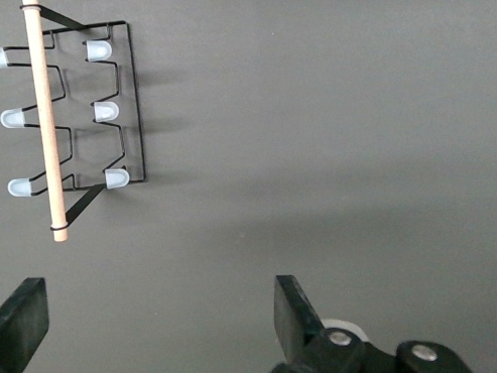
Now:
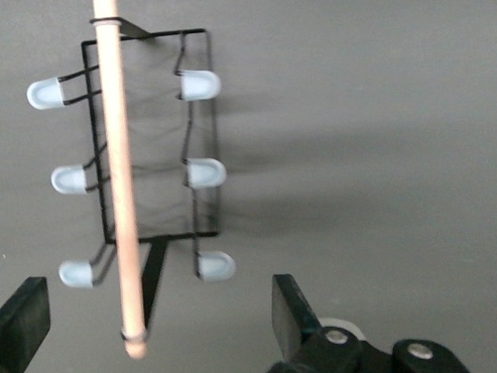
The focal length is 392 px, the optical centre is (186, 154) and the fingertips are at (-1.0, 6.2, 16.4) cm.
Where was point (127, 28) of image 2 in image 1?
[67, 22]
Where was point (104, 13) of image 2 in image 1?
[28, 1]
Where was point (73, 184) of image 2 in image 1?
[15, 121]
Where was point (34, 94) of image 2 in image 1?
out of view
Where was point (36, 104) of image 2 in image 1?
out of view
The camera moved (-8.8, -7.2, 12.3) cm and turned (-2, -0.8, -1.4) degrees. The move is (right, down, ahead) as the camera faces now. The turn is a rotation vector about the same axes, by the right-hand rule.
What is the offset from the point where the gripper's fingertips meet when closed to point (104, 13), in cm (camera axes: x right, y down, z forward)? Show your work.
Same point in image 1: (28, 1)
Lens distortion: small
Without the rotation = (28, 1) rotated by (2, 0.8, 1.4) degrees = (36, -18)
Shift in x = 36 − 104 = -68 px
Pixels from centre = 36 − 186 = -150 px
Depth = (focal length × move right − pixels from centre × move ahead) / shift = (392 × (-8.8) − (-150) × 12.3) / (-68) = (-3449.6 − (-1845)) / (-68) = -1604.6 / (-68) = 23.6 cm
Right of the camera = (x − centre x) × depth / focal length = (104 − 186) × 23.6 / 392 = -4.9 cm
Down from the camera = (y − centre y) × depth / focal length = (13 − 154) × 23.6 / 392 = -8.5 cm
From the fingertips = (right, down, depth) − fingertips = (-4.9, -8.5, 23.6) − (-1.0, 6.2, 16.4) = (-3.9, -14.7, 7.2) cm
Is that point where the fingertips would close? no
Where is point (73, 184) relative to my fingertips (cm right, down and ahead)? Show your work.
Same point in image 1: (15, 121)
Lens distortion: small
Without the rotation = (15, 121) rotated by (2, 0.8, 1.4) degrees = (22, 103)
Shift in y = 103 − 184 = -81 px
Pixels from centre = 103 − 154 = -51 px
Depth = (focal length × move down − pixels from centre × move ahead) / shift = (392 × (-7.2) − (-51) × 12.3) / (-81) = (-2822.4 − (-627.3)) / (-81) = -2195.1 / (-81) = 27.1 cm
Right of the camera = (x − centre x) × depth / focal length = (73 − 186) × 27.1 / 392 = -7.8 cm
Down from the camera = (y − centre y) × depth / focal length = (184 − 154) × 27.1 / 392 = 2.1 cm
From the fingertips = (right, down, depth) − fingertips = (-7.8, 2.1, 27.1) − (-1.0, 6.2, 16.4) = (-6.8, -4.1, 10.7) cm
Is that point where the fingertips would close? no
